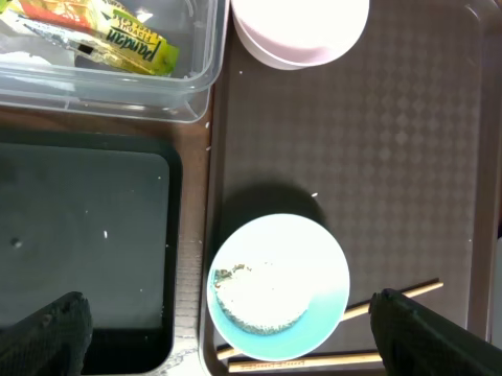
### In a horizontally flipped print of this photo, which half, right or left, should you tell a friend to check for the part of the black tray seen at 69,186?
Right.

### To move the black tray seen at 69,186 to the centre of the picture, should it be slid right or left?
Right.

